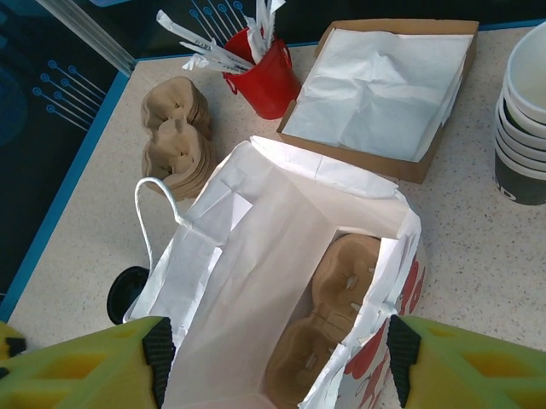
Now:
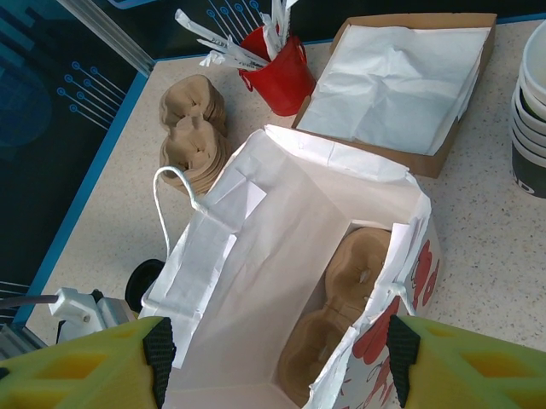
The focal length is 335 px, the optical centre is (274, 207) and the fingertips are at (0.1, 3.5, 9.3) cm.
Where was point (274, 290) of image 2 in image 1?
[260, 300]
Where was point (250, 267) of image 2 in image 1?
[236, 278]
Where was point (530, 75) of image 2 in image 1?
[513, 87]
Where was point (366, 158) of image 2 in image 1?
[354, 172]
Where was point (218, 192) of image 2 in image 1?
[203, 205]
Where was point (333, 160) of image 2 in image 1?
[321, 173]
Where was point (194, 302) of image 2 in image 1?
[178, 318]
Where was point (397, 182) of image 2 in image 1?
[386, 198]
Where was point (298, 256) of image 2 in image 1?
[284, 265]
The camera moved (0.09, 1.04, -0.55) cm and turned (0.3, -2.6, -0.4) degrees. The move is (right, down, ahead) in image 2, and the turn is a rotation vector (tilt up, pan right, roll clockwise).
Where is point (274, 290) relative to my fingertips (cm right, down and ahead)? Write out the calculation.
In image 1: (260, 300)
Lens distortion: small
Without the rotation = (260, 300) rotated by (-0.3, 2.6, 0.4) degrees = (275, 302)
Parallax in y = 302 - 290 = 12 px
Pixels from centre = 302 - 207 = 95 px
Depth = (focal length * move down - pixels from centre * move ahead) / parallax = (335 * 1.04 - 95 * (-0.55)) / 12 = (348.4 - (-52.25)) / 12 = 400.65 / 12 = 33.4 cm
Right of the camera = (x - centre x) * depth / focal length = (274 - 274) * 33.4 / 335 = 0.0 cm
Down from the camera = (y - centre y) * depth / focal length = (290 - 207) * 33.4 / 335 = 8.3 cm
Offset = (right, down, depth) - fingertips = (0.0, 8.3, 33.4) - (0.1, 3.5, 9.3) = (-0.1, 4.8, 24.1) cm
Between the fingers? no
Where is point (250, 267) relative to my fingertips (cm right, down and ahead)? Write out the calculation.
In image 1: (236, 278)
Lens distortion: small, but the parallax is too slight for a reliable depth
Estimated depth ~ 29.4 cm
Right of the camera = (x - centre x) * depth / focal length = (250 - 274) * 29.4 / 335 = -2.1 cm
Down from the camera = (y - centre y) * depth / focal length = (267 - 207) * 29.4 / 335 = 5.3 cm
Offset = (right, down, depth) - fingertips = (-2.1, 5.3, 29.4) - (0.1, 3.5, 9.3) = (-2.2, 1.8, 20.1) cm
Between the fingers? no
